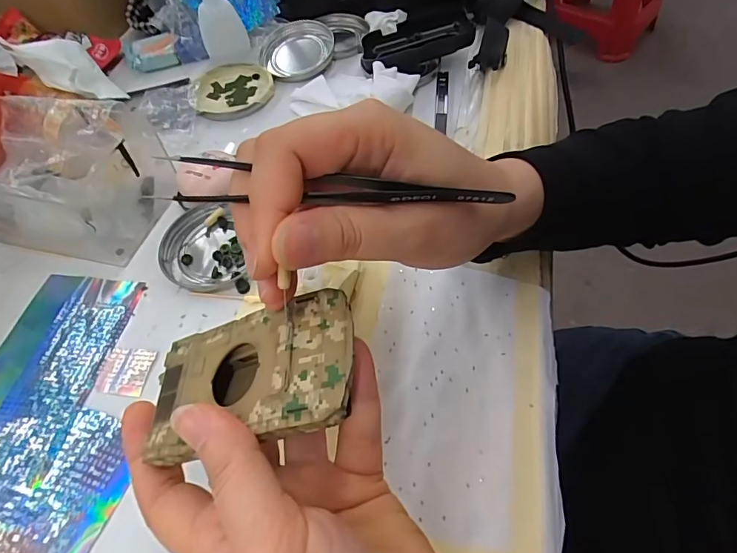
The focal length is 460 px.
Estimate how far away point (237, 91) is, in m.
0.443
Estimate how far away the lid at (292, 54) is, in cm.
47.2
